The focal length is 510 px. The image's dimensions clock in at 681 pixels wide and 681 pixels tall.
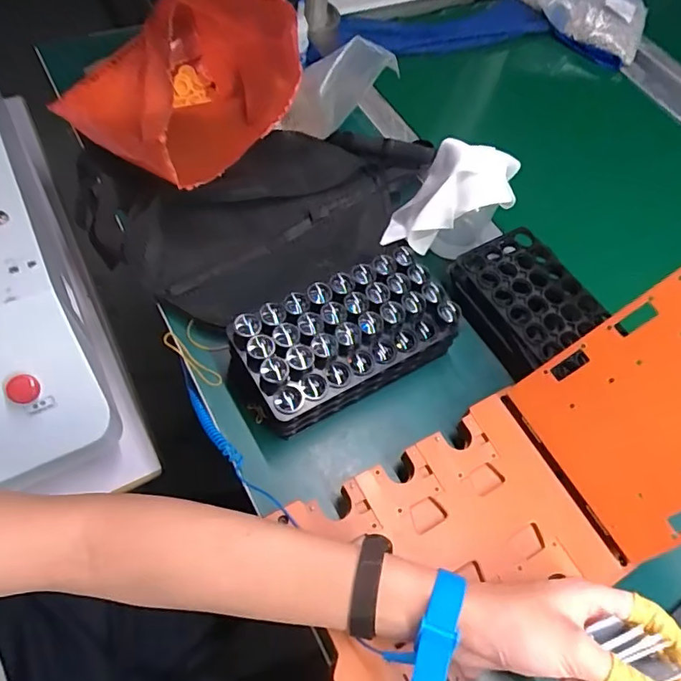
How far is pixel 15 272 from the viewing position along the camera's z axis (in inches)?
20.56

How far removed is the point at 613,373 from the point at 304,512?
10.51 inches

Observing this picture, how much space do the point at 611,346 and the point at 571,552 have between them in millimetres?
165

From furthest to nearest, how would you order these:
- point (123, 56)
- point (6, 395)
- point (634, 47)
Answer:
1. point (634, 47)
2. point (123, 56)
3. point (6, 395)

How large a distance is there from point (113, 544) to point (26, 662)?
0.300 meters

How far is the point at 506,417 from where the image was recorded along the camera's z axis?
1.471 feet

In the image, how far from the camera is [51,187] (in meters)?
0.852

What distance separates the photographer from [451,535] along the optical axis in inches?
15.57

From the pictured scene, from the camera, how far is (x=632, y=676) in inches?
11.00

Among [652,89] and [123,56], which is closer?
[123,56]

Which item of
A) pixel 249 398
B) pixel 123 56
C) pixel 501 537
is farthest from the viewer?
pixel 123 56

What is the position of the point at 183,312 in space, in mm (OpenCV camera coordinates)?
(-151, -26, 485)

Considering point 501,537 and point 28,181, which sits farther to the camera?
point 28,181

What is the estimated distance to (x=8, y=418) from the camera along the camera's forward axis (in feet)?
1.718

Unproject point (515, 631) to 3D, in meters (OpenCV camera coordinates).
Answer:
(0.101, 0.167, 0.291)

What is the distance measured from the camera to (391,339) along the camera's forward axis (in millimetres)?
455

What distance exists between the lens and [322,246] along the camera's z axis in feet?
1.798

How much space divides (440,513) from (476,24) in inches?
30.87

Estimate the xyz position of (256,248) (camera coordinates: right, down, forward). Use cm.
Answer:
(-8.8, -9.8, 53.6)

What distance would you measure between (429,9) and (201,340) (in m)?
0.734

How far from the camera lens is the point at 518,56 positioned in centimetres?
85.4

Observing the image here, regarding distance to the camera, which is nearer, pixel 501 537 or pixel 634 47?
pixel 501 537

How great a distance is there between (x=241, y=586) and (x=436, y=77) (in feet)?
2.671
